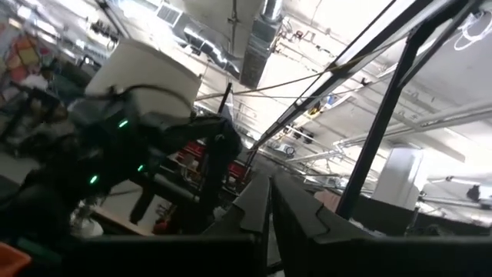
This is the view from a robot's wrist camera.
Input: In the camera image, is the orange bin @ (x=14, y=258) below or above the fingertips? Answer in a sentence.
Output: The orange bin @ (x=14, y=258) appears below the fingertips in the camera image.
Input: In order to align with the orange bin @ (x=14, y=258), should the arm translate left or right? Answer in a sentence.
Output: Measured against the claw, the orange bin @ (x=14, y=258) lies left.
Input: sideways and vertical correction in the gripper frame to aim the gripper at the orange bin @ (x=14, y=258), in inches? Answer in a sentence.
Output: In the gripper's own frame, pointing the fingers straight at the orange bin @ (x=14, y=258) calls for a shift of 13.6 in to the left and 8.8 in down.
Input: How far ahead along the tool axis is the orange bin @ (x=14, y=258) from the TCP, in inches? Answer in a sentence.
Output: The axial distance from the jaws to the orange bin @ (x=14, y=258) is 7.0 in.
